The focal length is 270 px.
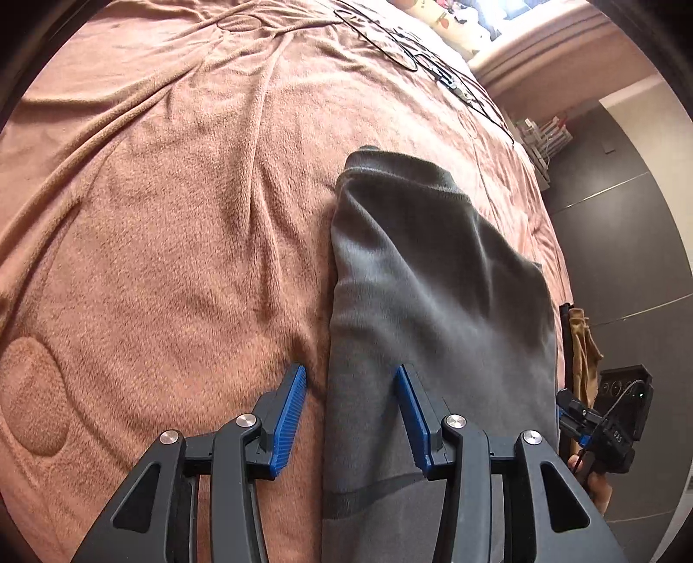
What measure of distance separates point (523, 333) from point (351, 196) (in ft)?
0.547

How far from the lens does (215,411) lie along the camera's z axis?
9.3 centimetres

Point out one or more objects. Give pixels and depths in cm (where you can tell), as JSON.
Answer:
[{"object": "brown blanket", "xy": [173, 242], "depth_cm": 10.0}, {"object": "dark grey fleece garment", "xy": [433, 303], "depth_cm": 14.3}, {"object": "tan cloth", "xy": [582, 346]}]

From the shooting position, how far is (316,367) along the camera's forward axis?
12.2cm

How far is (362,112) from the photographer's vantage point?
20.8cm

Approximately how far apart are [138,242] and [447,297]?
0.550ft

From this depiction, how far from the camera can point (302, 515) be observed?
9.8 cm

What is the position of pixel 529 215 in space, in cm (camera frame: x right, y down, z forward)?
(34.3, -16.0, 39.9)

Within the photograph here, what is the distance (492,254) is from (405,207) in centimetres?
8.6

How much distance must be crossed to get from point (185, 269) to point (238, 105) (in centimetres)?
12.7

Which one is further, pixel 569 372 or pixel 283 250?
pixel 569 372

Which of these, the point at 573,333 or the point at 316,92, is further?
the point at 573,333

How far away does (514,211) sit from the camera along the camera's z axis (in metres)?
0.362

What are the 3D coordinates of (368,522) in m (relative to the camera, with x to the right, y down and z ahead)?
(0.010, 0.109, 0.098)

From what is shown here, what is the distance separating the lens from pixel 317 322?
0.129m

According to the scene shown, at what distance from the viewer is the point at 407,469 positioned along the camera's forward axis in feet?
0.377

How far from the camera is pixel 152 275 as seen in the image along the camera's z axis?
9.2cm

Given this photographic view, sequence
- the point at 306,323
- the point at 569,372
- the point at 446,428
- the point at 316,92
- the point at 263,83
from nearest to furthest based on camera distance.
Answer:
the point at 446,428 < the point at 306,323 < the point at 263,83 < the point at 316,92 < the point at 569,372
